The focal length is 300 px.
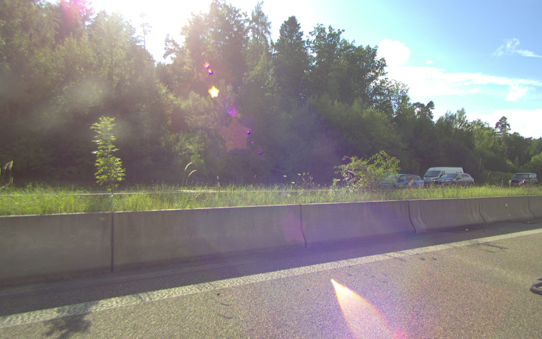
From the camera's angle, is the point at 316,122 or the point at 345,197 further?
the point at 316,122

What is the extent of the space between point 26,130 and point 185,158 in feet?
37.8

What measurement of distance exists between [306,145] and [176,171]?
1332cm

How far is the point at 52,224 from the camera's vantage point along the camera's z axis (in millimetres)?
4273

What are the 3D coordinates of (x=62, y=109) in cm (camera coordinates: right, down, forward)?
(-1587, -438, 2326)

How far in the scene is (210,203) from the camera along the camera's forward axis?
19.0 feet

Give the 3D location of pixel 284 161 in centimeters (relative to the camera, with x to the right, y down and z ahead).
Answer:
(141, -80, 3279)

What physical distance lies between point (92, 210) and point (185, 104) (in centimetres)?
3908

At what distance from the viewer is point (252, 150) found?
30.8m

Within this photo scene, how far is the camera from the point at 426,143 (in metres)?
42.3

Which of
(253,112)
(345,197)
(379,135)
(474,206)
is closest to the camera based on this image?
(345,197)

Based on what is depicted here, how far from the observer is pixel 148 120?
24.9 m

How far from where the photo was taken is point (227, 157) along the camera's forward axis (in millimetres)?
30362

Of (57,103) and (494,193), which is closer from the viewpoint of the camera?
(494,193)

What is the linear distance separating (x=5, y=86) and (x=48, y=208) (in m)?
21.8

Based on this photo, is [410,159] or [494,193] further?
[410,159]

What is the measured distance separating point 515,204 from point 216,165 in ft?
72.5

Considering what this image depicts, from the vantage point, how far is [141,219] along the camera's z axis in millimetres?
4863

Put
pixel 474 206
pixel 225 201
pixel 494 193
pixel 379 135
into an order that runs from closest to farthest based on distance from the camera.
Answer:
1. pixel 225 201
2. pixel 474 206
3. pixel 494 193
4. pixel 379 135

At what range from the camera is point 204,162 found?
96.6ft

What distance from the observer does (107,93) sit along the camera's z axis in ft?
79.7

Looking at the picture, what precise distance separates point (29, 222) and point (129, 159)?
23.3 meters

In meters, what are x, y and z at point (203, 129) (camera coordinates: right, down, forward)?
(-6.72, -3.81, 30.25)
